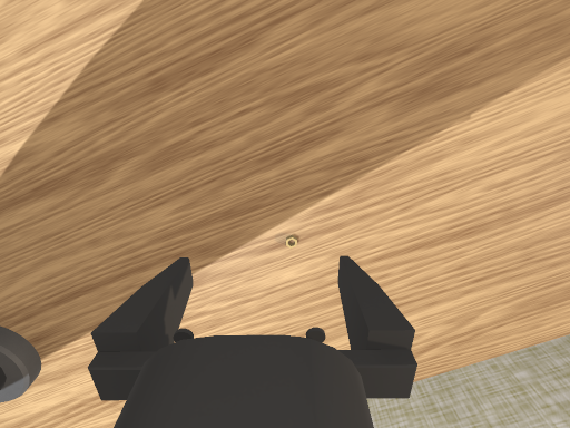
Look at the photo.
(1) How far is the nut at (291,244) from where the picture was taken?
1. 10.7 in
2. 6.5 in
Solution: 1
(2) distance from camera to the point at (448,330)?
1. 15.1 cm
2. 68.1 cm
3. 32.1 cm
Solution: 3
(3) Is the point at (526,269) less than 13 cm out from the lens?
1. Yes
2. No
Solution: 2
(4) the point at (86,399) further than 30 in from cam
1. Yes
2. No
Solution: 2
